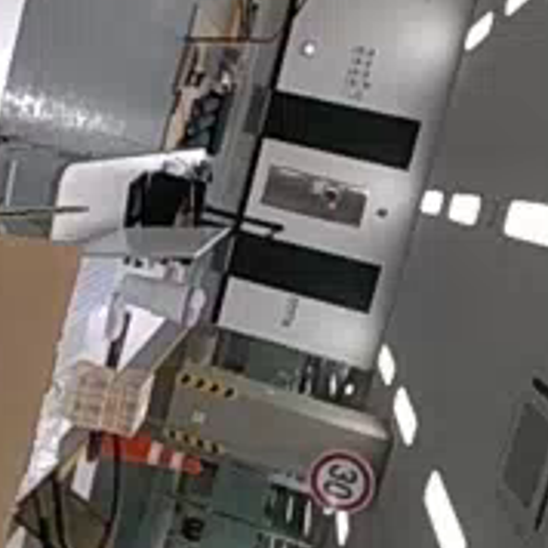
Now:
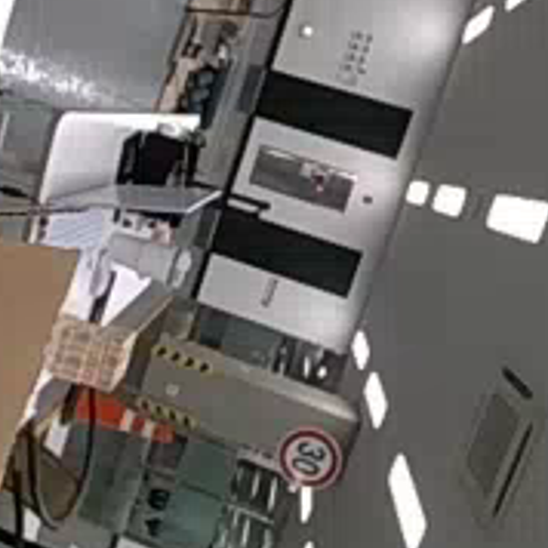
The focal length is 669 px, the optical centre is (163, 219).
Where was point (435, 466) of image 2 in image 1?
[471, 480]
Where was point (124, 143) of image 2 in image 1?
[130, 187]
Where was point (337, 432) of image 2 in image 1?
[368, 451]
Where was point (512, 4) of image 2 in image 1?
[511, 9]
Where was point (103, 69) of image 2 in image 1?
[108, 103]
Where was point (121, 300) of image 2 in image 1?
[137, 341]
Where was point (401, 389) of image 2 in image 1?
[432, 400]
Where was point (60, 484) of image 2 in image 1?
[88, 528]
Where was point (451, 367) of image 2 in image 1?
[479, 379]
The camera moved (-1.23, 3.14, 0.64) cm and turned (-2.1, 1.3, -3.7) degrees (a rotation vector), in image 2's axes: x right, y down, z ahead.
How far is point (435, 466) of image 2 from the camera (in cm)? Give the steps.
Same point in image 1: (471, 480)
Lens distortion: small
With the camera's turn undone = (471, 480) rotated by (2.1, -1.3, 3.7) degrees = (432, 468)
Shift in x = 432 − 435 = -3 px, too small to triangulate
Depth by eye ≈ 490.2 cm
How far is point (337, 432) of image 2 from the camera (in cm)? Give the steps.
Same point in image 1: (368, 451)
Lens distortion: small
With the camera's turn undone = (368, 451) rotated by (2.1, -1.3, 3.7) degrees = (335, 434)
Shift in x = 335 − 337 = -2 px, too small to triangulate
Depth by eye ≈ 789.1 cm
